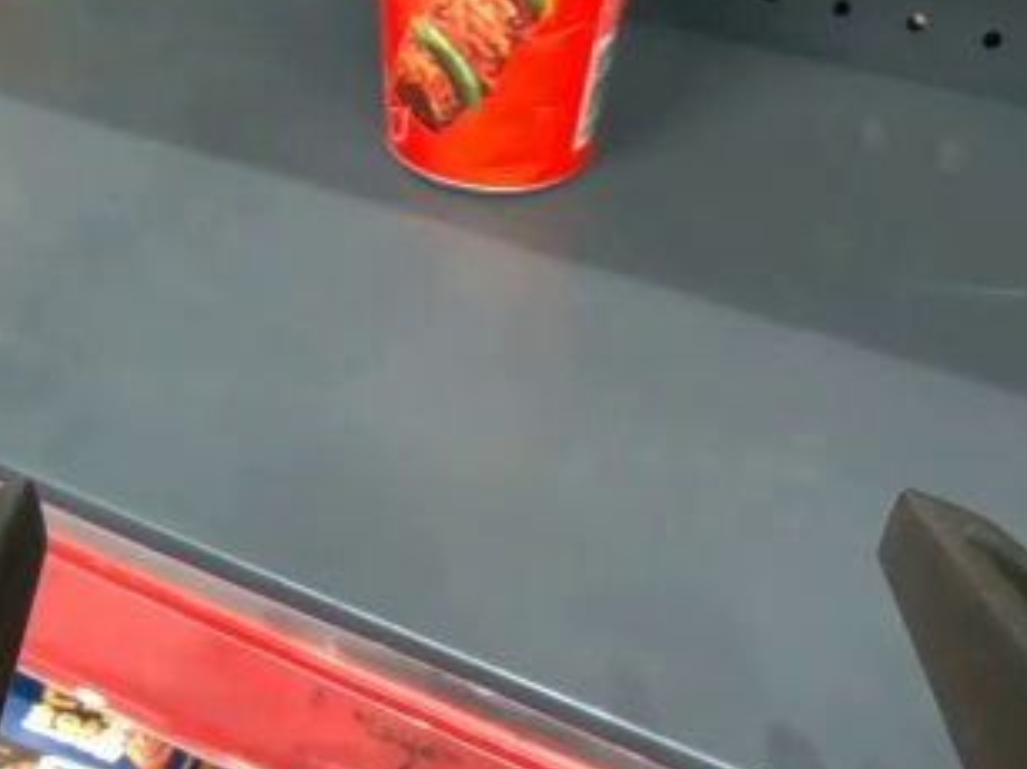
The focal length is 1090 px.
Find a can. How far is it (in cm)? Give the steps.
Position in the image: (500, 18)
Edge pixels: (386, 71), (607, 71)
Span in pixels = 607 - 386 = 221 px
Real span ≈ 6.3 cm
Depth = focal length · real span / span in pixels = 1090 · 6.3 / 221 = 31.1 cm
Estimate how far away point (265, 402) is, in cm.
27.5
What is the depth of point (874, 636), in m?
0.231
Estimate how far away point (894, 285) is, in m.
0.302
